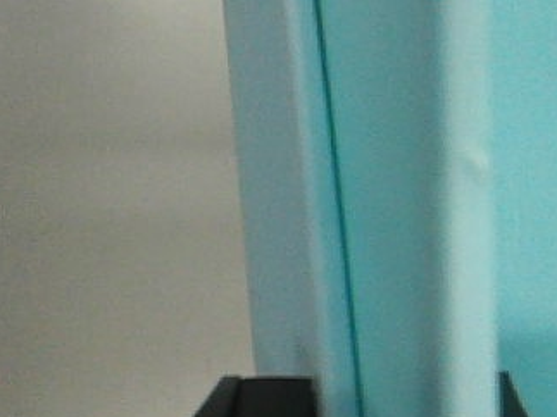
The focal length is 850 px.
The image puts the light blue bin at (387,116) at a depth of 7.8 centimeters.
The estimated depth of pixel (540,180) from the camera is 15.2 centimeters.
Between pixel (519,28) and pixel (380,405), the lens is nearest to pixel (380,405).
